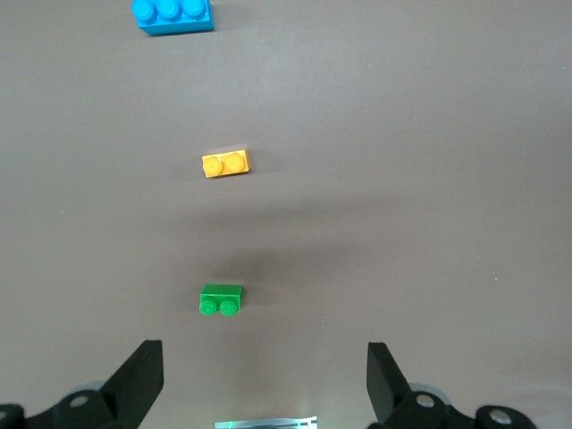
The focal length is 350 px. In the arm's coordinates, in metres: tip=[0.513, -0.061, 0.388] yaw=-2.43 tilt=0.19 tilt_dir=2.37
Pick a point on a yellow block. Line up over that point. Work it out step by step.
Yellow block: at (231, 163)
Where the gripper would land: (277, 189)
Offset right in the picture ~ -0.064 m
Offset up in the picture ~ 0.048 m
Picture right, in the arm's axes = (cos(yaw), sin(yaw)) = (cos(-2.43), sin(-2.43)) = (-0.757, -0.653)
Picture up, in the arm's axes = (-sin(yaw), cos(yaw)) = (0.653, -0.757)
Move = offset right * picture right + offset up * picture up = -0.064 * (-0.757, -0.653) + 0.048 * (0.653, -0.757) = (0.080, 0.005) m
Target = tip + move = (0.513, -0.061) + (0.080, 0.005) = (0.593, -0.056) m
Length of the move = sqrt(0.080**2 + 0.005**2) = 0.080 m
Already lined up (within 0.02 m)? 0.080 >= 0.02, so no
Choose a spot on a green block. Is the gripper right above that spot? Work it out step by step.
Green block: at (223, 298)
Where the gripper would land: (277, 189)
Offset right in the picture ~ -0.087 m
Offset up in the picture ~ -0.161 m
Picture right, in the arm's axes = (cos(yaw), sin(yaw)) = (cos(-2.43), sin(-2.43)) = (-0.757, -0.653)
Picture up, in the arm's axes = (-sin(yaw), cos(yaw)) = (0.653, -0.757)
Move = offset right * picture right + offset up * picture up = -0.087 * (-0.757, -0.653) + (-0.161) * (0.653, -0.757) = (-0.039, 0.179) m
Target = tip + move = (0.513, -0.061) + (-0.039, 0.179) = (0.474, 0.118) m
Length of the move = sqrt((-0.039)**2 + 0.179**2) = 0.183 m
Lined up (within 0.02 m)? 0.183 >= 0.02, so no
